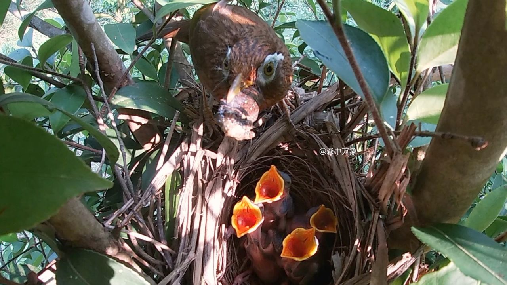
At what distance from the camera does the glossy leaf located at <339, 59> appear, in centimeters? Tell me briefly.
The camera sees the glossy leaf located at <339, 59> at a depth of 22.0 cm.
